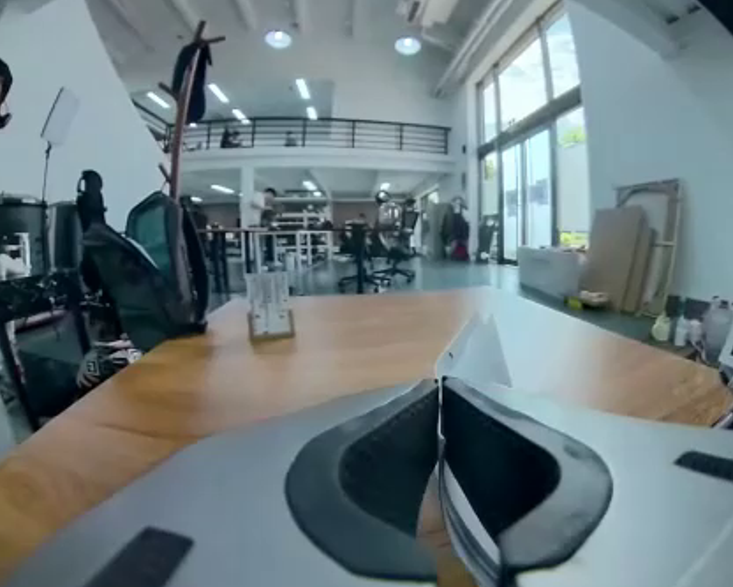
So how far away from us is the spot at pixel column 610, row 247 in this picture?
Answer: 72.7 in
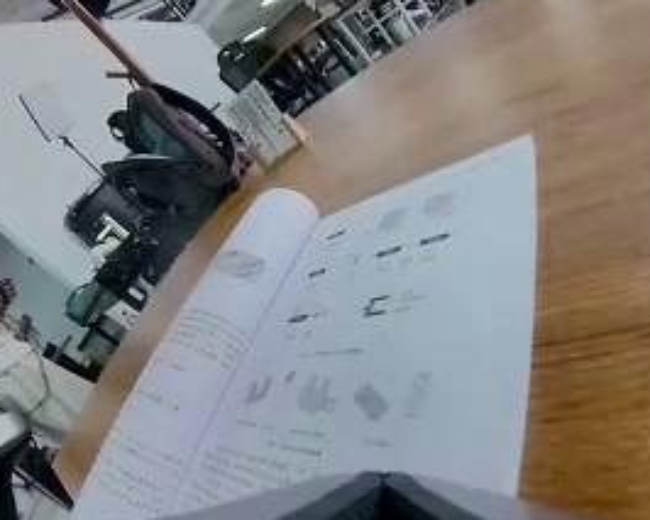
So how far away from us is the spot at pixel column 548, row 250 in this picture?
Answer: 5.2 in
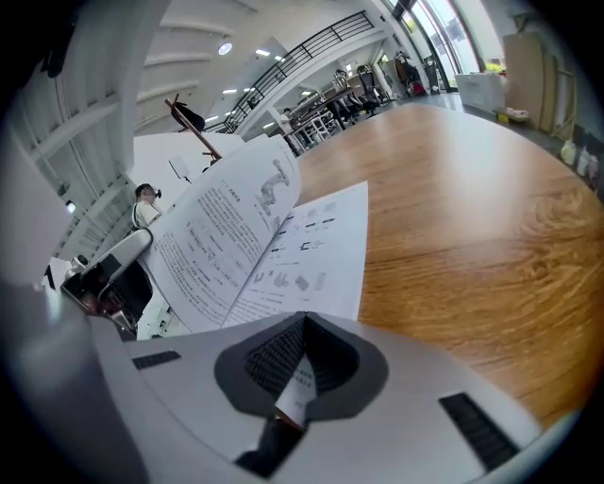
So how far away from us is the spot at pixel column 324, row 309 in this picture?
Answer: 4.4 in
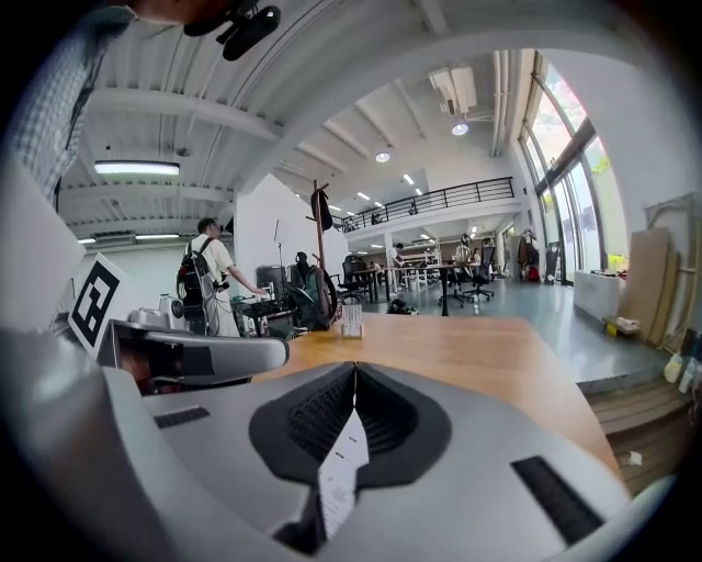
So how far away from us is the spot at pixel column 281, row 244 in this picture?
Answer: 106.6 in
